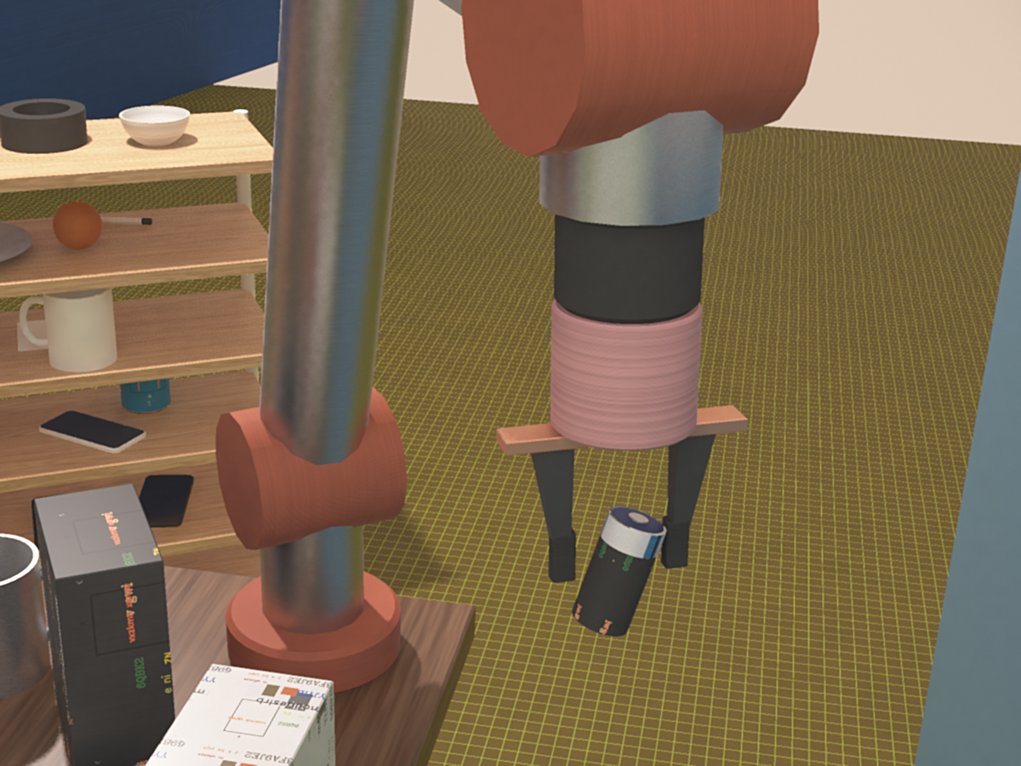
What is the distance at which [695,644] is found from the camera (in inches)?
89.02

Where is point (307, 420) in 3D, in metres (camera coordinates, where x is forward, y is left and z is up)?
(0.916, 0.126, -0.023)

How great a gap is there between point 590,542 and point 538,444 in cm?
195.5

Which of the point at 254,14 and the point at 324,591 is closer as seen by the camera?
the point at 324,591

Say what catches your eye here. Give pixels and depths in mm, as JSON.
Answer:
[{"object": "mug", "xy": [21, 617], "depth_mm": 966}, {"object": "battery", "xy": [618, 571], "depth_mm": 624}]

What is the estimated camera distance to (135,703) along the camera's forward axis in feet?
2.89

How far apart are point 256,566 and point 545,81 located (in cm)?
196.3

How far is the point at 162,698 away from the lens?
0.89 meters

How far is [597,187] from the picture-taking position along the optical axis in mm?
544

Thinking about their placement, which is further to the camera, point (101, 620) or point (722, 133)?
point (101, 620)

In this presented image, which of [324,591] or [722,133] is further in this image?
[324,591]

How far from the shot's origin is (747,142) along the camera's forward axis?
5.02 metres

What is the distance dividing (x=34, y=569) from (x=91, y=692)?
0.14 meters

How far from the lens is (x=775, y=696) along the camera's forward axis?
7.041 feet

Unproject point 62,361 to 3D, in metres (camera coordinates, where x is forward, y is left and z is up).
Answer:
(2.029, 0.616, 0.030)

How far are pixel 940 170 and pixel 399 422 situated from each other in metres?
2.55

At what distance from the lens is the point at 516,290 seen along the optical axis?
3642mm

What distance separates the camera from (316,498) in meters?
0.94
